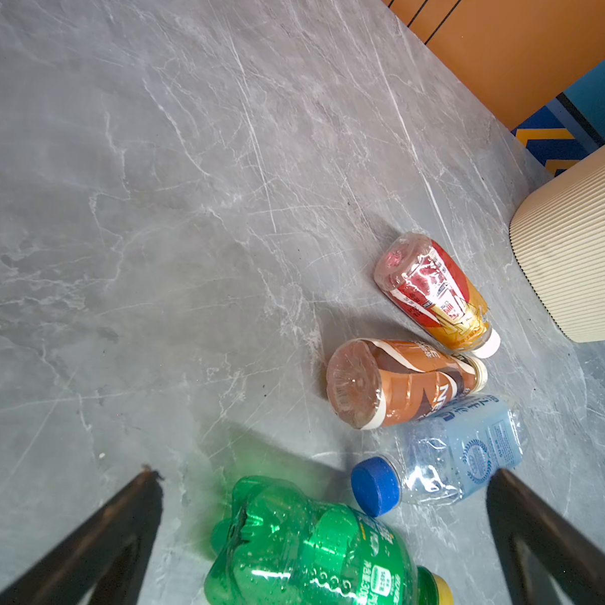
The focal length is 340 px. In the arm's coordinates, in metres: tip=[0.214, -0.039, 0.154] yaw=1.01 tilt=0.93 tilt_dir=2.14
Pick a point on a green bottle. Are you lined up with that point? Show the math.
Green bottle: at (314, 550)
Where the gripper would land if it went straight down: (206, 457)
Offset right in the picture ~ 0.047 m
Offset up in the picture ~ -0.040 m
Picture right, in the arm's axes = (cos(yaw), sin(yaw)) = (cos(1.01), sin(1.01)) = (0.532, 0.847)
Picture up, in the arm's axes = (-sin(yaw), cos(yaw)) = (-0.847, 0.532)
Move = offset right * picture right + offset up * picture up = 0.047 * (0.532, 0.847) + (-0.040) * (-0.847, 0.532) = (0.059, 0.019) m
Target = tip + move = (0.214, -0.039) + (0.059, 0.019) = (0.273, -0.020) m
Distance to move = sqrt(0.059**2 + 0.019**2) = 0.062 m
Lined up (within 0.02 m)? 0.062 >= 0.02, so no
